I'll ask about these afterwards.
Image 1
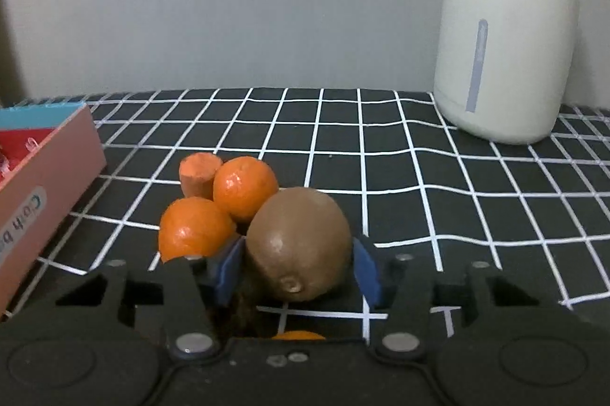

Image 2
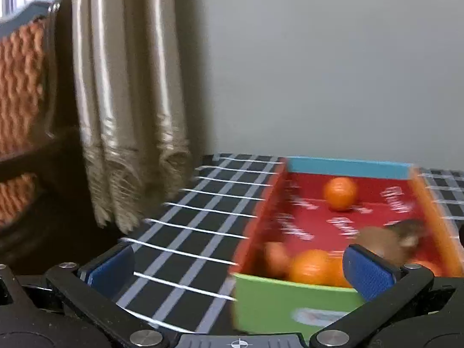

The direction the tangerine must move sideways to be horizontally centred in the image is left.
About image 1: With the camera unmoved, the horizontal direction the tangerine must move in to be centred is right.
